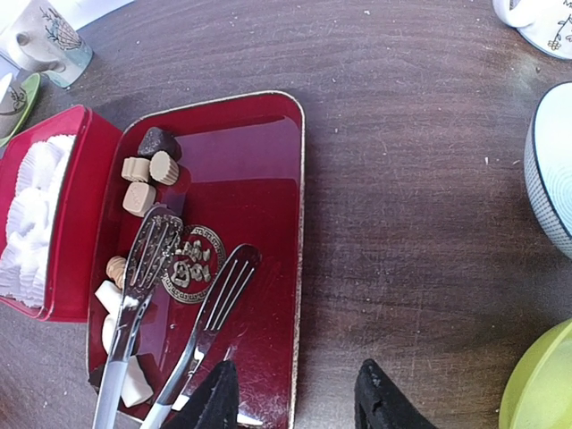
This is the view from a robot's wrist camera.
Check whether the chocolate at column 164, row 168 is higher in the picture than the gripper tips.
yes
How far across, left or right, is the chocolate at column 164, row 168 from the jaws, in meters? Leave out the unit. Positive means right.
-0.095
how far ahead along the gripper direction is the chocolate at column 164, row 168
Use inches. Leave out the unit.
5.6
